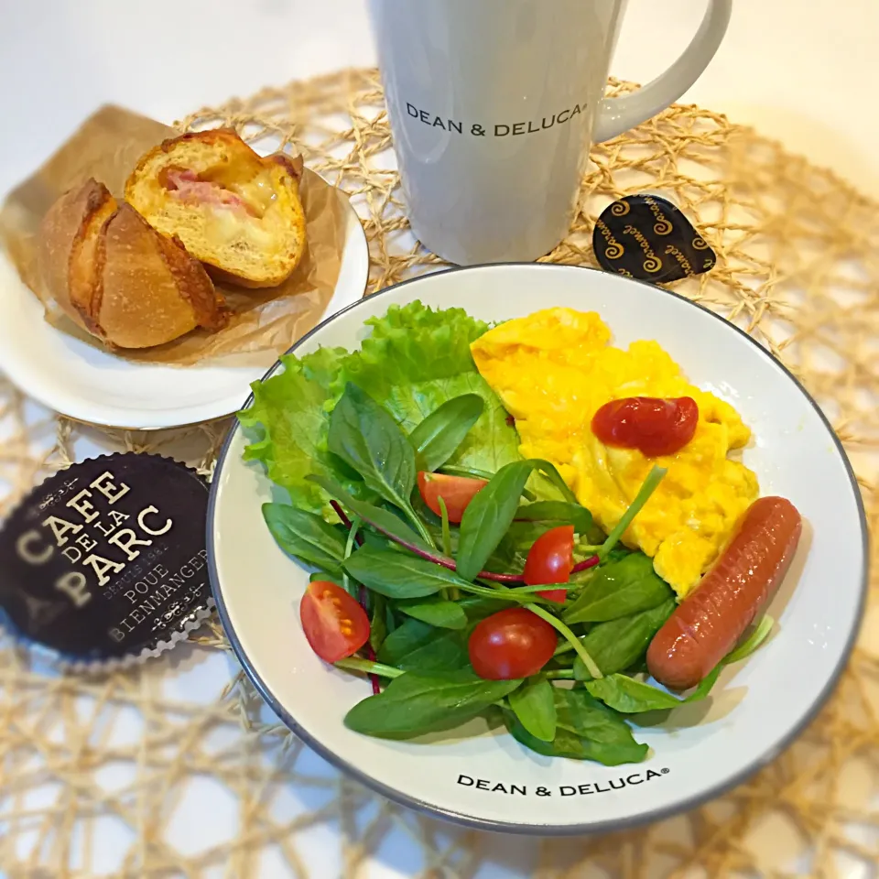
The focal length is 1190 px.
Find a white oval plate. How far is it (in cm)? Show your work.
Location: (689, 731)
Edges: (249, 671), (862, 511)
Apparent size = √((862 - 249)² + (671 - 511)²) = 634 px
Physical size ≈ 22.3 cm
Depth = focal length × physical size / apparent size = 1190 × 22.3 / 634 = 41.9 cm
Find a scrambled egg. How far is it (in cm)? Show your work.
Location: (608, 476)
Edges: (506, 322), (726, 539)
Apparent size = √((726 - 506)² + (539 - 322)²) = 309 px
Physical size ≈ 11.9 cm
Depth = focal length × physical size / apparent size = 1190 × 11.9 / 309 = 45.8 cm
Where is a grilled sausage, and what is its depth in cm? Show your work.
Location: (726, 596)
Edges: (662, 682), (792, 504)
Apparent size = √((792 - 662)² + (682 - 504)²) = 220 px
Physical size ≈ 7.6 cm
Depth = focal length × physical size / apparent size = 1190 × 7.6 / 220 = 41.1 cm
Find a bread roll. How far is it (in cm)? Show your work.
Location: (122, 273)
Edges: (45, 218), (219, 328)
Apparent size = √((219 - 45)² + (328 - 218)²) = 206 px
Physical size ≈ 8.9 cm
Depth = focal length × physical size / apparent size = 1190 × 8.9 / 206 = 51.4 cm
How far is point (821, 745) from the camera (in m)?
0.433
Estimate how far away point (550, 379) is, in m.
0.466
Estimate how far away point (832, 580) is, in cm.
42.4
